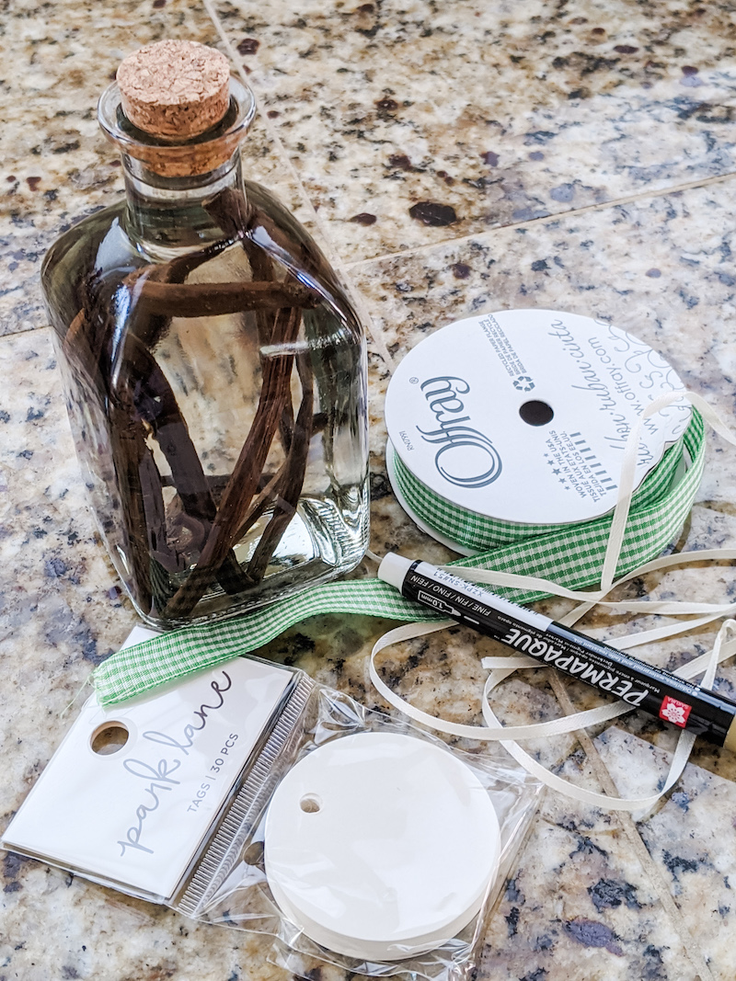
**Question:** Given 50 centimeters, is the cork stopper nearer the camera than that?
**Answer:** yep

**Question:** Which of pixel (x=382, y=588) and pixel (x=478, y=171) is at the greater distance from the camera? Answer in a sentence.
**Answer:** I'd go with pixel (x=478, y=171).

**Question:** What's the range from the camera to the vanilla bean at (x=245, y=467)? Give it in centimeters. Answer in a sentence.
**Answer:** It's about 41.3 centimeters away.

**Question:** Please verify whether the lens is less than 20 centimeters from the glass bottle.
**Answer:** nope

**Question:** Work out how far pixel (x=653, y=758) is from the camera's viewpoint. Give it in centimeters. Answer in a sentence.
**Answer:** Its depth is about 43.2 centimeters.

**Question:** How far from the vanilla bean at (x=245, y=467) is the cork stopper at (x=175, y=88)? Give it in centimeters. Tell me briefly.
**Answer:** 11.0 centimeters

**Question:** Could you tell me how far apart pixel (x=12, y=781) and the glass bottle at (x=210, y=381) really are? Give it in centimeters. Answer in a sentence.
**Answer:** I get 13.6 centimeters.

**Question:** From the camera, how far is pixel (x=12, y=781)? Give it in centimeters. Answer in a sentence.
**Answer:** It's about 43.0 centimeters away.

